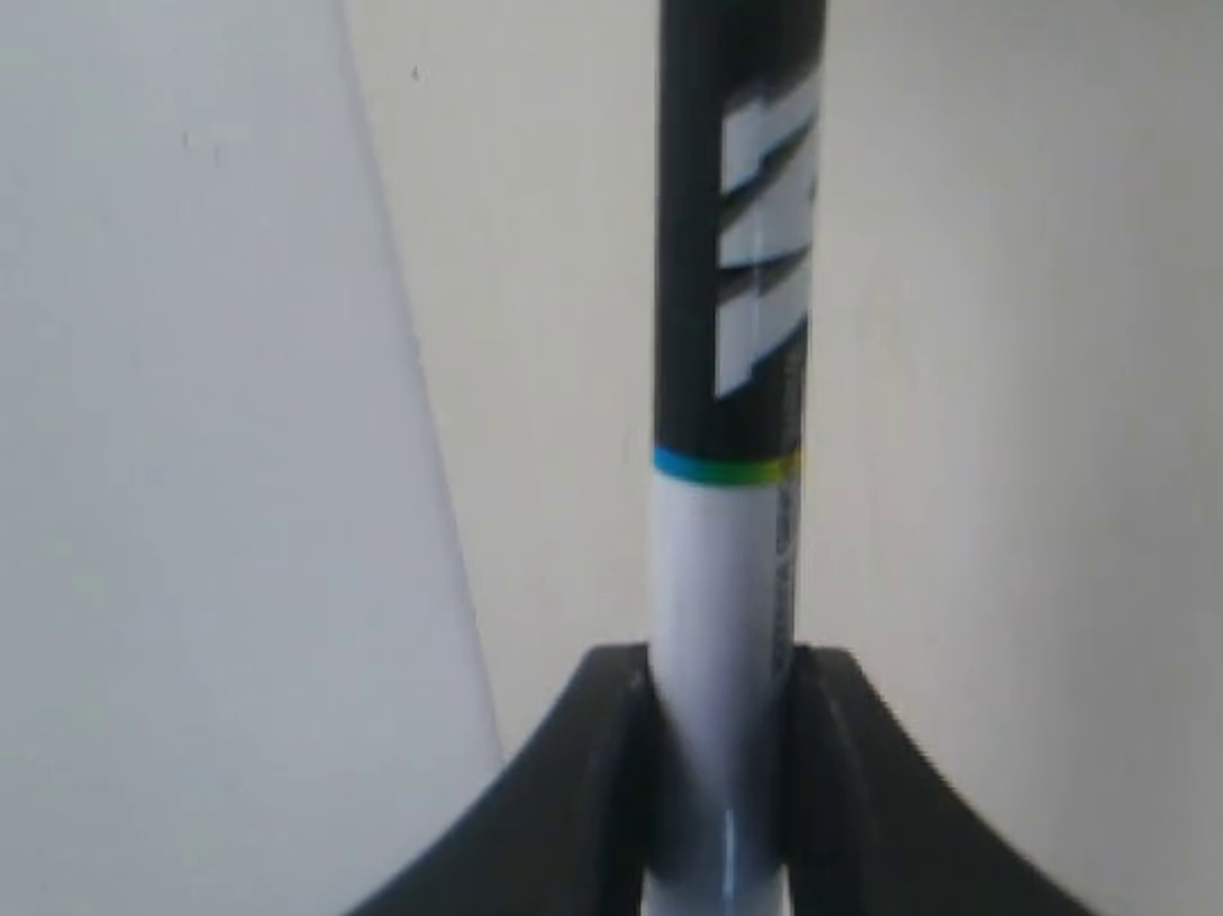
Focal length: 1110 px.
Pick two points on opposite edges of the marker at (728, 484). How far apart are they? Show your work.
Actual span ≈ 1.3 cm
Endpoints: (652, 483), (798, 486)
Apparent span = √((798 − 652)² + (486 − 483)²) = 146 px
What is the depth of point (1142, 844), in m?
0.138
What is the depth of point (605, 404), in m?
0.217
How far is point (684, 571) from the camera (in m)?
0.099
